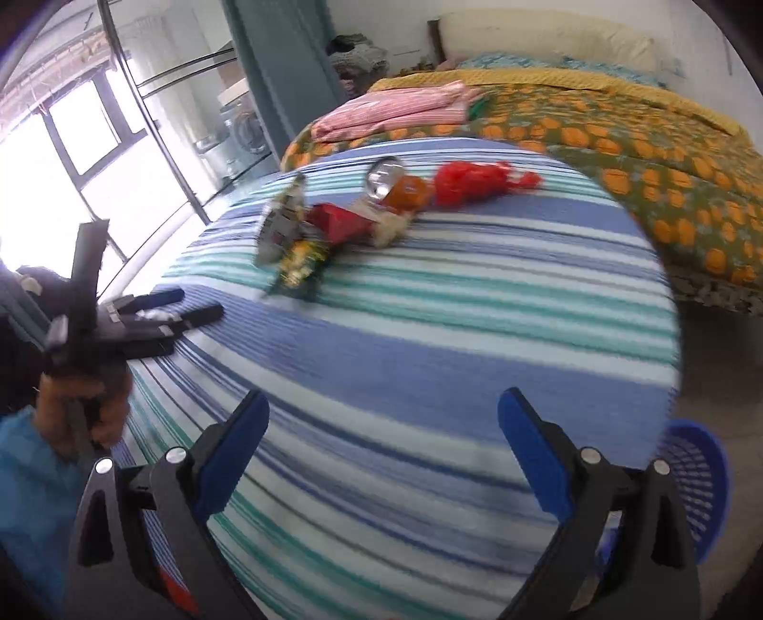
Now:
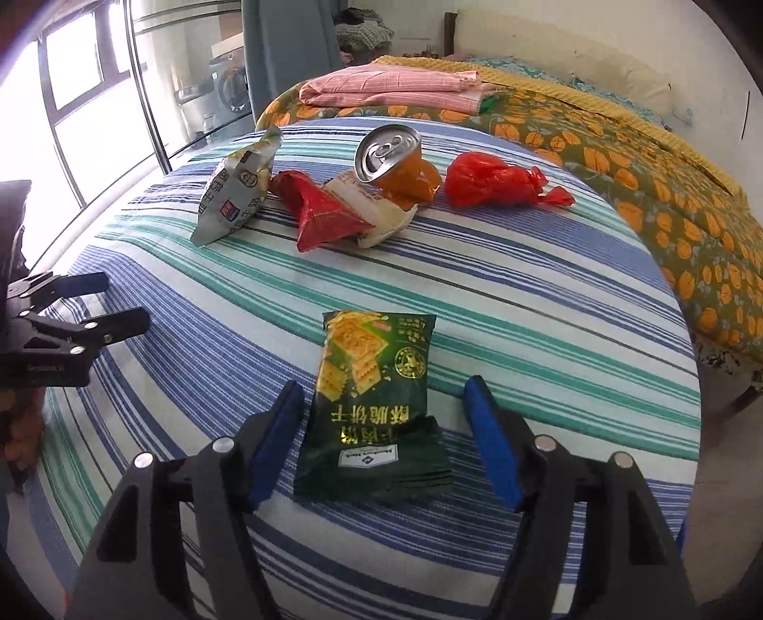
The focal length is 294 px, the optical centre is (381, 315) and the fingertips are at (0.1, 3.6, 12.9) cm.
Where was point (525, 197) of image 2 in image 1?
[497, 187]
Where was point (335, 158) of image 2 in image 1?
[353, 187]
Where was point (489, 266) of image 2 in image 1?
[472, 244]
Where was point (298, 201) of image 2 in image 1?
[329, 224]
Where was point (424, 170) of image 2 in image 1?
[413, 185]
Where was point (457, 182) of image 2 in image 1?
[440, 189]
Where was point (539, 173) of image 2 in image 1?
[507, 166]
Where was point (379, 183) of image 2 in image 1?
[383, 202]
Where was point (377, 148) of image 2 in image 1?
[378, 178]
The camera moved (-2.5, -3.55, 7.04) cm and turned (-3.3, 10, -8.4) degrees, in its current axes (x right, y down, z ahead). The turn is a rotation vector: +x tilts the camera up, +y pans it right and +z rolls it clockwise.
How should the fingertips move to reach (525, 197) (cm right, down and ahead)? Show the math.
In image 1: (497, 187)
Lens distortion: significant, but it mostly cancels in the depth
Without the rotation = (497, 187) rotated by (3.3, -10, 8.4) degrees = (461, 189)
Parallax in x = 461 - 525 = -64 px
Pixels from centre = 461 - 381 = 80 px
Depth = (focal length * move right - pixels from centre * move ahead) / parallax = (294 * (-2.5) - 80 * 7.04) / (-64) = (-735 - 563.2) / (-64) = -1298.2 / (-64) = 20.3 cm
Right of the camera ~ 11.6 cm
Down from the camera ~ -9.6 cm
From the fingertips = (right, down, depth) - fingertips = (11.6, -9.6, 20.3) - (0.1, 3.6, 12.9) = (11.5, -13.2, 7.4) cm
Between the fingers? no
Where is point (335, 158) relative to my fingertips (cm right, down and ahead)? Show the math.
In image 1: (353, 187)
Lens distortion: too large to triangulate
Estimated depth ~ 28.6 cm
Right of the camera ~ -5.0 cm
Down from the camera ~ -17.2 cm
From the fingertips = (right, down, depth) - fingertips = (-5.0, -17.2, 28.6) - (0.1, 3.6, 12.9) = (-5.1, -20.8, 15.7) cm
Between the fingers? no
